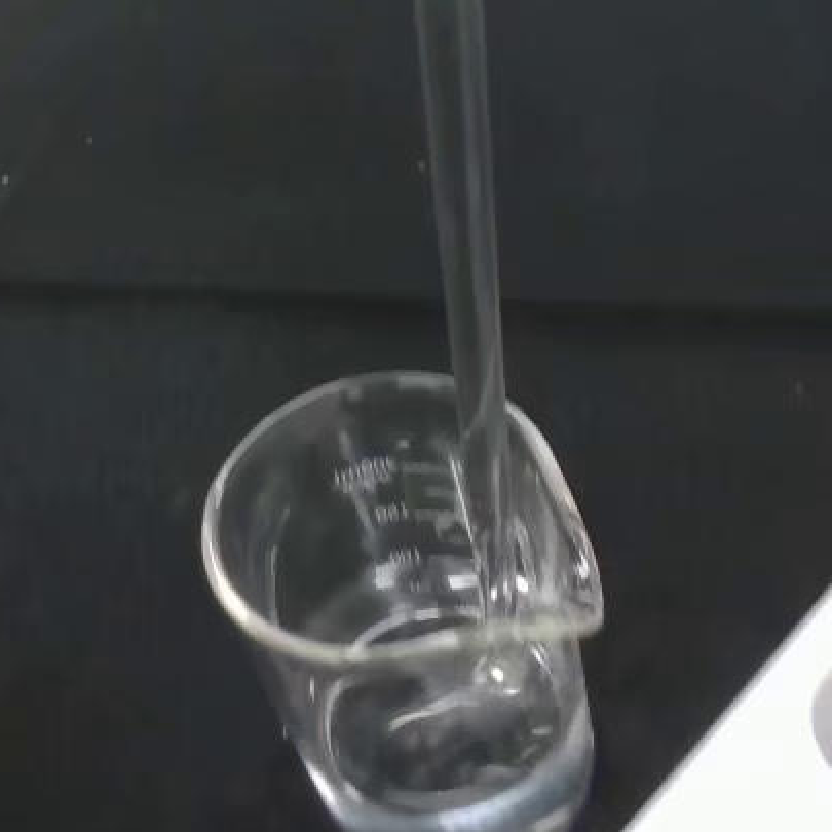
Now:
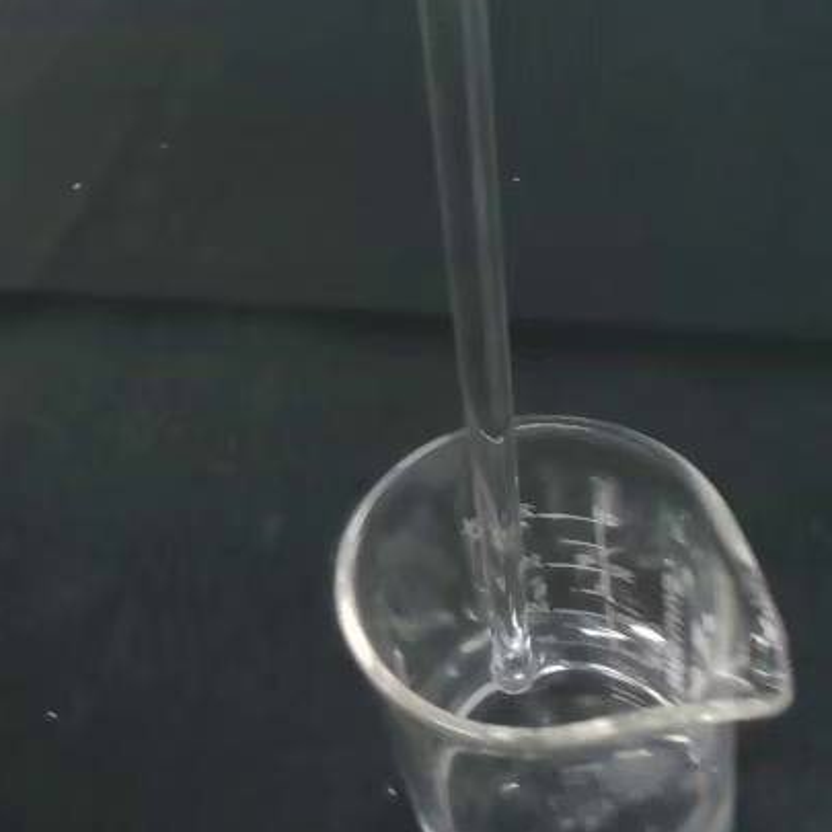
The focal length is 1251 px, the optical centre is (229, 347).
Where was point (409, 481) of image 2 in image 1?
[276, 437]
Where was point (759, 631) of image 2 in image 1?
[579, 563]
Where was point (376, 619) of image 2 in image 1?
[246, 567]
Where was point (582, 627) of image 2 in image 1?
[451, 572]
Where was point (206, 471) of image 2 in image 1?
[123, 446]
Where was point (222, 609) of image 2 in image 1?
[135, 574]
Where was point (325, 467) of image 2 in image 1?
[235, 438]
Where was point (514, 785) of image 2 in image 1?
[375, 716]
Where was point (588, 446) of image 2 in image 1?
[439, 401]
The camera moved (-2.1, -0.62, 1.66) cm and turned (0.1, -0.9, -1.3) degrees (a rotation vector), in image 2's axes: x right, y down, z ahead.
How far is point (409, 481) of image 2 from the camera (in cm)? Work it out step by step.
Match in image 1: (276, 437)
Lens distortion: small
Corrected for the turn = (276, 437) rotated by (-0.1, 0.9, 1.3) degrees = (294, 441)
Disparity in x = 294 - 409 = -115 px
Pixels from centre = 294 - 229 = 65 px
Depth = (focal length * move right - pixels from centre * move ahead) / disparity = (1251 * (-2.1) - 65 * 1.66) / (-115) = (-2627.1 - 107.9) / (-115) = -2735 / (-115) = 23.8 cm
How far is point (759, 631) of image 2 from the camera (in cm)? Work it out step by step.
Match in image 1: (579, 563)
Lens distortion: small
Corrected for the turn = (579, 563) rotated by (-0.1, 0.9, 1.3) degrees = (595, 574)
Disparity in x = 595 - 759 = -164 px
Pixels from centre = 595 - 229 = 366 px
Depth = (focal length * move right - pixels from centre * move ahead) / disparity = (1251 * (-2.1) - 366 * 1.66) / (-164) = (-2627.1 - 607.56) / (-164) = -3234.66 / (-164) = 19.7 cm
